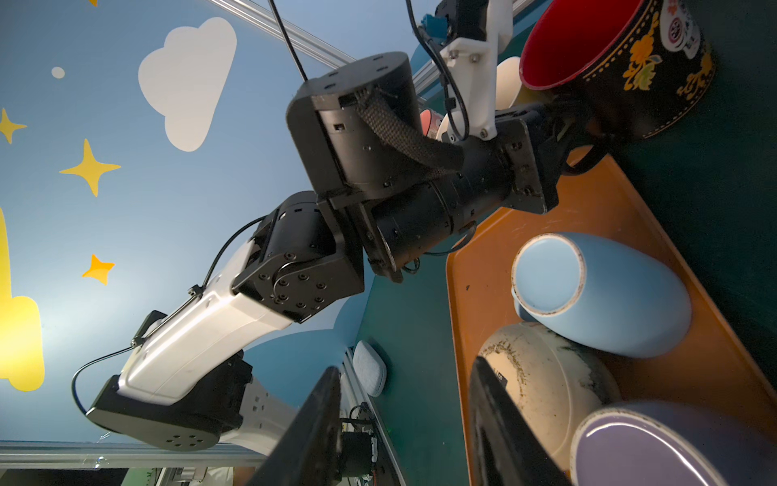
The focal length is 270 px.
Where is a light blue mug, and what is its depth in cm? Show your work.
Pixel: (605, 296)
Endpoints: (583, 344), (619, 243)
Apparent span = √((619 - 583)² + (344 - 243)²) = 107 px
True span ≈ 7.1 cm
Depth = focal length × true span / apparent span = 270 × 7.1 / 107 = 17.9 cm
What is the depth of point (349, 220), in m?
0.172
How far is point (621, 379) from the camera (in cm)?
22.2
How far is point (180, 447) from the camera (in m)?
0.287
